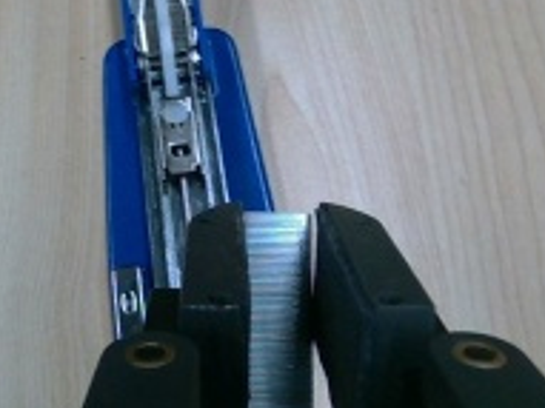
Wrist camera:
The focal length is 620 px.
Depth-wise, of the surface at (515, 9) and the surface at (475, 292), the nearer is the surface at (475, 292).
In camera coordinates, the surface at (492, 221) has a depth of 9 inches.
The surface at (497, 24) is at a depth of 10 inches.
